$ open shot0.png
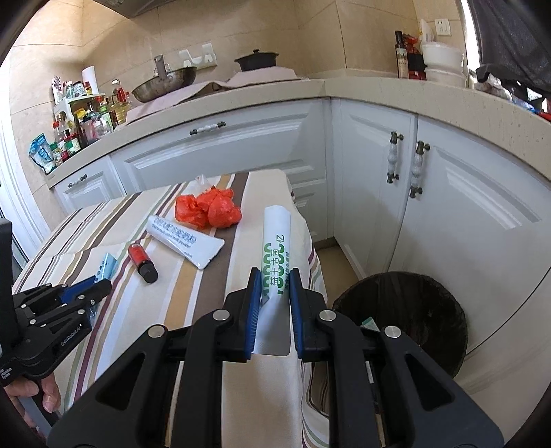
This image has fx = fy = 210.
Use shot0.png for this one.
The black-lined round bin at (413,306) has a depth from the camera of 35.2 centimeters.
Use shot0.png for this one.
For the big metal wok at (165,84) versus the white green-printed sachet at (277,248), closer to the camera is the white green-printed sachet.
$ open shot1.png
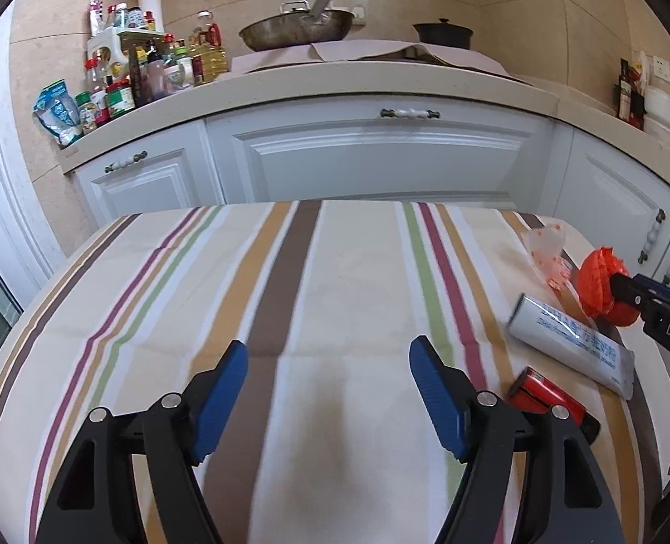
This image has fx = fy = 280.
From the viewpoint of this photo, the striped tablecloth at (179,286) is 22.9 centimeters away.
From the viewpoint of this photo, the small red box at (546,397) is 10.7 centimeters away.
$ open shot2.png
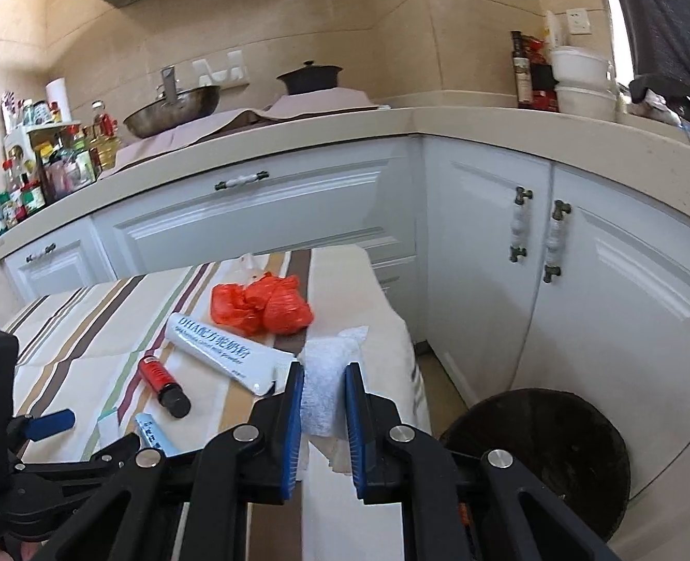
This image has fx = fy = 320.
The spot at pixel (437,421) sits 81.2 centimeters from the camera.
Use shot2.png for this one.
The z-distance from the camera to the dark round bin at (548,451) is 35.0 centimeters.
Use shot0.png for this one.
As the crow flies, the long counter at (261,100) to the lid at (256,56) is 34.0 centimeters.
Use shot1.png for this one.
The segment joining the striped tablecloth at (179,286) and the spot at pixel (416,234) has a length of 23.5 centimeters.
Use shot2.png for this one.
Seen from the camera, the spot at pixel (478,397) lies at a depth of 68.5 centimeters.
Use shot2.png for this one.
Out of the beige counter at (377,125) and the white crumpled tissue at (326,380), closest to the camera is the white crumpled tissue.
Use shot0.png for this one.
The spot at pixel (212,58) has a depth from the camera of 82.5 centimeters.
